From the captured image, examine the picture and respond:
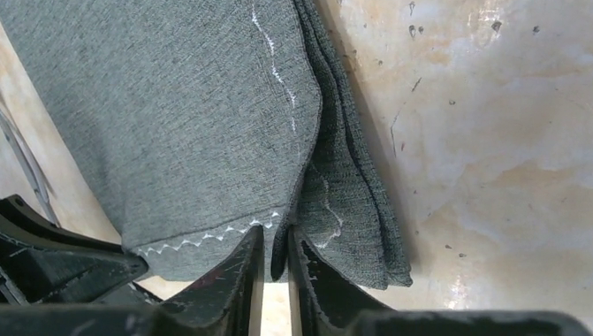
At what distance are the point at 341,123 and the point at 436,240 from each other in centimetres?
5.9

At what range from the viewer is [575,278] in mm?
125

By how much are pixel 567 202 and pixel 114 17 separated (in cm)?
23.5

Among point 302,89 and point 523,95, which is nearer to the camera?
point 523,95

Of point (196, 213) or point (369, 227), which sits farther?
point (196, 213)

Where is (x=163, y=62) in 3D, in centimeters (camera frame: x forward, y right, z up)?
(20.8, -7.3, 5.8)

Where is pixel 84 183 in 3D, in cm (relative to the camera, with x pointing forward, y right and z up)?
(34.2, -19.4, -1.4)

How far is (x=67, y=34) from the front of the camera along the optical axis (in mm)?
251

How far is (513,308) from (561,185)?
2.06 inches

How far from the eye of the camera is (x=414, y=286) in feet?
0.540

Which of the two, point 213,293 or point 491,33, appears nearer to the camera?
point 213,293

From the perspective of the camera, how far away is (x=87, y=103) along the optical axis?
269 mm

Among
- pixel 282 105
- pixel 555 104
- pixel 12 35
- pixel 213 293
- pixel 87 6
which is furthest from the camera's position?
pixel 12 35

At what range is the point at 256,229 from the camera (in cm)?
13.4

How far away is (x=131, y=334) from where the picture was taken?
3.1 centimetres

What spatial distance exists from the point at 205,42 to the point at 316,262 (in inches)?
5.05

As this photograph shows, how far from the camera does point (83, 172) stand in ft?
1.009

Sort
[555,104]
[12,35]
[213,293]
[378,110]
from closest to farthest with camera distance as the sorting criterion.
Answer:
[213,293]
[555,104]
[378,110]
[12,35]

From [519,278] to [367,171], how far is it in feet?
0.216

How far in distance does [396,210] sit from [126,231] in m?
0.219

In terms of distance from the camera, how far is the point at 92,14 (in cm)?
22.9

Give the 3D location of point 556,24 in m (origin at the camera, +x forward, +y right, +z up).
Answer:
(0.104, 0.070, 0.038)

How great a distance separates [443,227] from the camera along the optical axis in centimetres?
14.6
